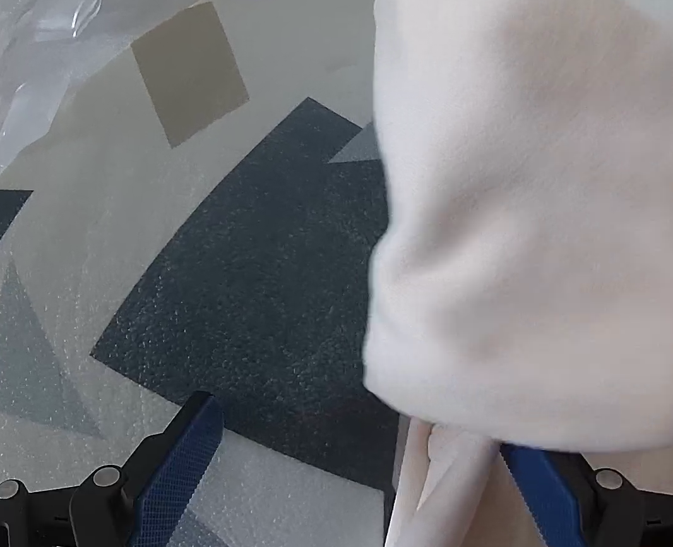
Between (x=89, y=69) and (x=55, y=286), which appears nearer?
(x=55, y=286)

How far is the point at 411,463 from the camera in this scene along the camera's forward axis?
4.14 inches

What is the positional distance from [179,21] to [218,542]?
240 mm

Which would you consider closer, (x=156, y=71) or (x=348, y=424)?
(x=348, y=424)

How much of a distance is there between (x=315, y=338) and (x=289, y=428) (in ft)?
0.100

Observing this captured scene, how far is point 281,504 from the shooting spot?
10.5cm

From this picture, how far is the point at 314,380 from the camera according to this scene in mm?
120

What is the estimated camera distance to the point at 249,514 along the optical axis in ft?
0.337

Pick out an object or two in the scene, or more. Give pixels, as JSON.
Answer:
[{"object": "cream garment", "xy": [579, 203]}]

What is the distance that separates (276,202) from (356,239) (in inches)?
1.26

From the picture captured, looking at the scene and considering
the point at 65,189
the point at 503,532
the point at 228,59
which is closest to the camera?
the point at 503,532

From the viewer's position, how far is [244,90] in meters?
0.156

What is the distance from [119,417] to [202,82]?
0.466 ft

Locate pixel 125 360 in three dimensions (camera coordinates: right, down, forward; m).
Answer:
(-0.071, 0.028, 0.113)

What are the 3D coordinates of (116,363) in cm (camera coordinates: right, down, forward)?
(-7.4, 2.9, 11.2)

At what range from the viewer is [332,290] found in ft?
0.428

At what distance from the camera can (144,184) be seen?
134mm

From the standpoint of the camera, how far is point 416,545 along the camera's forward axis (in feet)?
0.287
